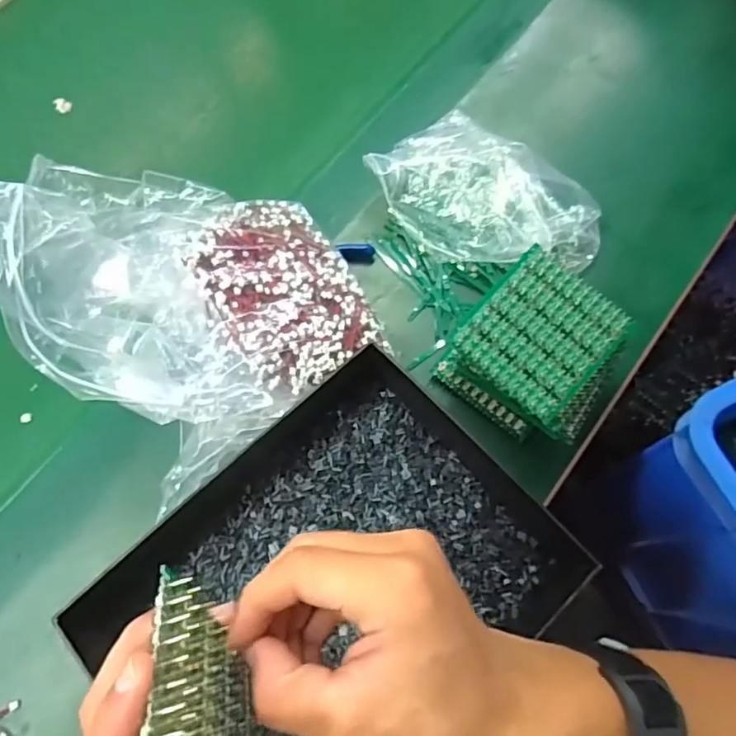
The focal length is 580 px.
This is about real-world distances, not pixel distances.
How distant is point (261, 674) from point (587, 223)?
1.272 ft

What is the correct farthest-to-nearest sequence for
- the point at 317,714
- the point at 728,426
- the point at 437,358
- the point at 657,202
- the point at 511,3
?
the point at 728,426
the point at 511,3
the point at 657,202
the point at 437,358
the point at 317,714

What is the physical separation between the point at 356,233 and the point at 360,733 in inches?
14.48

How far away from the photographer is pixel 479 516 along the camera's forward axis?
0.370m

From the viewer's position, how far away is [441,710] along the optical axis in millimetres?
206

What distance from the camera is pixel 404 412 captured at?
0.386 meters

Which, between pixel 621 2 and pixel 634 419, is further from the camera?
pixel 634 419

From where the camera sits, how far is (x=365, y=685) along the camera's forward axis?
20.4cm

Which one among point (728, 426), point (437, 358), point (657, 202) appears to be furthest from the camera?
point (728, 426)

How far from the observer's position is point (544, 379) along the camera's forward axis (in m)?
0.360

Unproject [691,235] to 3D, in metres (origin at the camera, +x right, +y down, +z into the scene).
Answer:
(0.261, -0.107, 0.467)

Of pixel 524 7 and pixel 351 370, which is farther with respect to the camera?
pixel 524 7

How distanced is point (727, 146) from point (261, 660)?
1.744 ft

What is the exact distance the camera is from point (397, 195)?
1.521 ft

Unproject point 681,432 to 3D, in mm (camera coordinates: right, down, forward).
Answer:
(259, 54, 477)

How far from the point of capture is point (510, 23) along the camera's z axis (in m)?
0.545

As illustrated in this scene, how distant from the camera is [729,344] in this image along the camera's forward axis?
806mm

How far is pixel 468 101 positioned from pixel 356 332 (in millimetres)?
270

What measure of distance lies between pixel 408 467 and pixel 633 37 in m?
0.505

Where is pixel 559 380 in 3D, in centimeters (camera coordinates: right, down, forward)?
(11.9, 0.8, 35.9)

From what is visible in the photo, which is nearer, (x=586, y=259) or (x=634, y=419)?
(x=586, y=259)

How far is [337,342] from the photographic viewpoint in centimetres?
37.9

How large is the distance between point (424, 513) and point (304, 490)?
0.078 m
